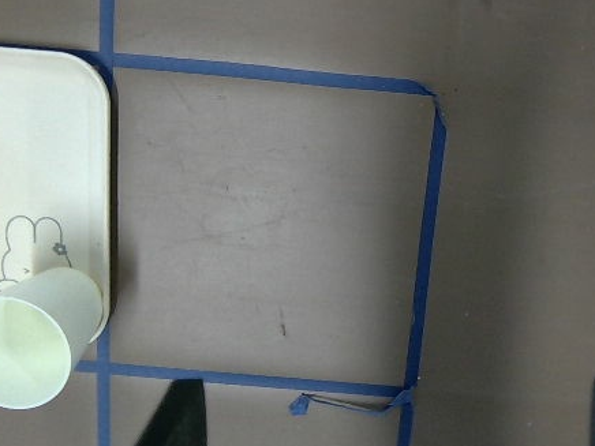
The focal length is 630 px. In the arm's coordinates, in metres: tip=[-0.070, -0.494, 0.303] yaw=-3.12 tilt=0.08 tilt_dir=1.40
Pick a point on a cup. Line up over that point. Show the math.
Cup: at (19, 341)
Where the gripper would land: (379, 163)
Error right in the picture ≈ -0.245 m
Error up in the picture ≈ -0.111 m
Picture right, in the arm's axes = (cos(yaw), sin(yaw)) = (cos(-3.12), sin(-3.12)) = (-1.000, -0.022)
Picture up, in the arm's axes = (-sin(yaw), cos(yaw)) = (0.022, -1.000)
Move = error right × picture right + error up × picture up = -0.245 × (-1.000, -0.022) + (-0.111) × (0.022, -1.000) = (0.243, 0.116) m
Goal = tip + move = (-0.070, -0.494) + (0.243, 0.116) = (0.173, -0.378) m
Length of the move = √(0.243² + 0.116²) = 0.269 m
Lined up before the move (within 0.02 m)? 0.269 ≥ 0.02, so no
